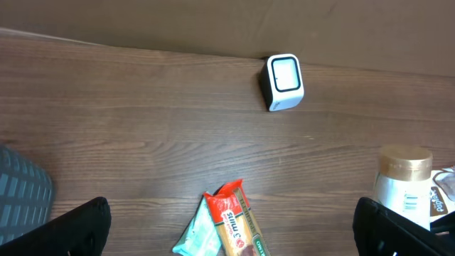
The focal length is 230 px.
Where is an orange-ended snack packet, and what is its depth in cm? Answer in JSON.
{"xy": [234, 220], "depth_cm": 47.5}
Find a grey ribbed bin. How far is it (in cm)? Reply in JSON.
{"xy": [25, 183], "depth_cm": 34.3}
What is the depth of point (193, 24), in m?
0.548
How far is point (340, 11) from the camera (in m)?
0.526
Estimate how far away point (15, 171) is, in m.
0.319
